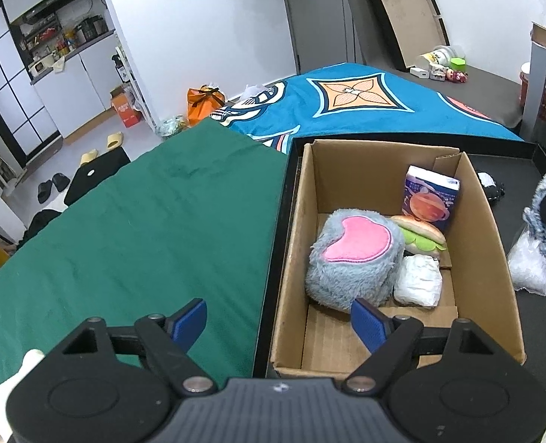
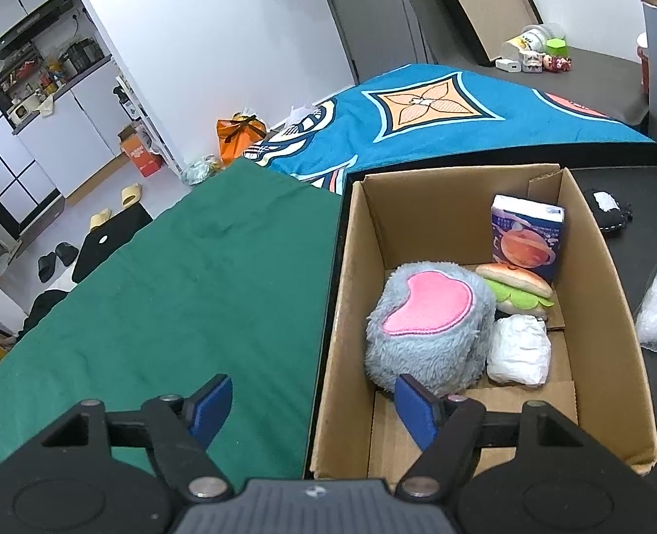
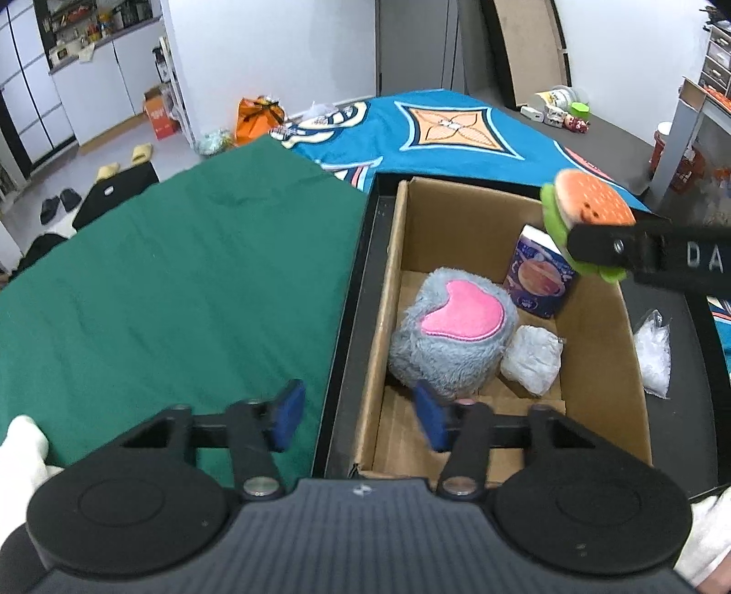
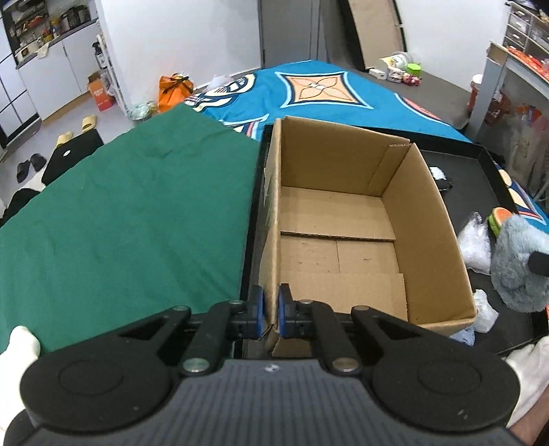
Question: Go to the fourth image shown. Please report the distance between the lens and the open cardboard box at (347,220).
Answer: roughly 0.272 m

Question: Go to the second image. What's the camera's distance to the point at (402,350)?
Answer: roughly 0.186 m

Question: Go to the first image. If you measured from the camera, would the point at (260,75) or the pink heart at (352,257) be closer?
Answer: the pink heart at (352,257)

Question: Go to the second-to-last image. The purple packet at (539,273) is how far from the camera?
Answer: roughly 0.233 m

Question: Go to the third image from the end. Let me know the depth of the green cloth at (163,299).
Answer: roughly 0.401 m

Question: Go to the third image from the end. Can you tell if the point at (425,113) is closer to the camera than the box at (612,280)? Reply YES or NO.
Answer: NO

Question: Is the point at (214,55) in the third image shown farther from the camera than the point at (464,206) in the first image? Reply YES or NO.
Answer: YES

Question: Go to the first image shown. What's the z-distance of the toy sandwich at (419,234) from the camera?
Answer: roughly 0.220 m

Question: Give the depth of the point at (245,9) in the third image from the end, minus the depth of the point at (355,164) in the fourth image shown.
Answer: 0.913 m

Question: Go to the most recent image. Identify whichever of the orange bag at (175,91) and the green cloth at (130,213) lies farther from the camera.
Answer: the orange bag

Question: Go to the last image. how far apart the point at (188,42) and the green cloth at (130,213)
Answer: roughly 1.312 m

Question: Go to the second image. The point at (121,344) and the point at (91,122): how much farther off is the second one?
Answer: roughly 1.542 m

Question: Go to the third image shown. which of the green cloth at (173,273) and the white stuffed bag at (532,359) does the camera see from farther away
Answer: the green cloth

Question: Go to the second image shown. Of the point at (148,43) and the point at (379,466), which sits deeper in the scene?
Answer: the point at (148,43)

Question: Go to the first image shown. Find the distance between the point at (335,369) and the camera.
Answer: roughly 0.198 m

